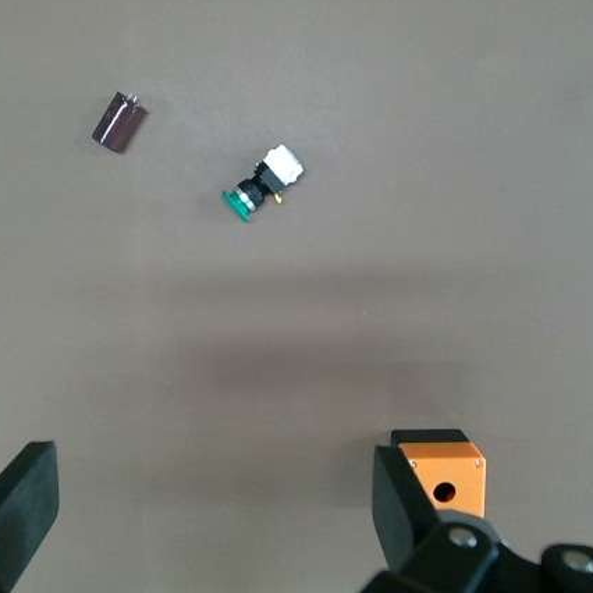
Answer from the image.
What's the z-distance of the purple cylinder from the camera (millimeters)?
The purple cylinder sits 513 mm from the camera.
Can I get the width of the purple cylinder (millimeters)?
Width-wise, the purple cylinder comes in at 33 mm.
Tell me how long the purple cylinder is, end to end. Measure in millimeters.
Based on the photo, the length of the purple cylinder is estimated at 53 mm.
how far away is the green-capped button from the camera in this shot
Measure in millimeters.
The picture puts the green-capped button at a depth of 519 mm.
